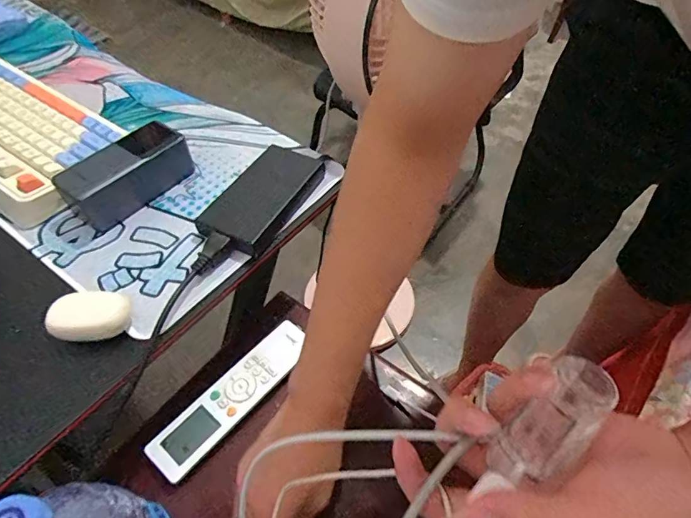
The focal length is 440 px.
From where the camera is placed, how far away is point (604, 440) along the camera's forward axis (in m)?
0.225

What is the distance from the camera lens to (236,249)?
450 mm

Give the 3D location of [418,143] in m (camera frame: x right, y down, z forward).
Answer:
(0.055, -0.087, 0.326)

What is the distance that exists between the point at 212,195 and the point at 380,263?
0.244 meters

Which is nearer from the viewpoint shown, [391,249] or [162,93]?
[391,249]

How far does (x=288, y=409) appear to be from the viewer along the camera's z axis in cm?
38.3

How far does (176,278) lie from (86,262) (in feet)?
0.295

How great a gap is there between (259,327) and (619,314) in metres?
0.702

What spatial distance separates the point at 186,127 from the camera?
574 mm

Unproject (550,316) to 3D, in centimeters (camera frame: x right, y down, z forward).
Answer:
(53.7, 15.1, 111.6)

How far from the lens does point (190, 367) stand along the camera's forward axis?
51.3 centimetres

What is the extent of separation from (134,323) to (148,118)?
0.321 meters

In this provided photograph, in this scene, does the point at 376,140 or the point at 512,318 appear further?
the point at 512,318

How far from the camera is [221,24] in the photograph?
212.2 centimetres

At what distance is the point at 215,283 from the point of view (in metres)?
0.432

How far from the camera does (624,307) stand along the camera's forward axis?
32.23 inches

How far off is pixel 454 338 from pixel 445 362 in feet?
0.230

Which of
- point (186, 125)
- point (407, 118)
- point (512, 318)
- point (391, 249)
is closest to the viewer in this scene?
point (407, 118)

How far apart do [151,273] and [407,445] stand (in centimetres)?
30.7

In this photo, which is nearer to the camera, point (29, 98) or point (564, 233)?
point (29, 98)

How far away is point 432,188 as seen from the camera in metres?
0.344

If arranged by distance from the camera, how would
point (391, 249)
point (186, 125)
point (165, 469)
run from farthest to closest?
point (186, 125) → point (165, 469) → point (391, 249)

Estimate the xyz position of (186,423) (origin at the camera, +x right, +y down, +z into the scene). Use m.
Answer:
(-0.158, 0.165, 0.452)
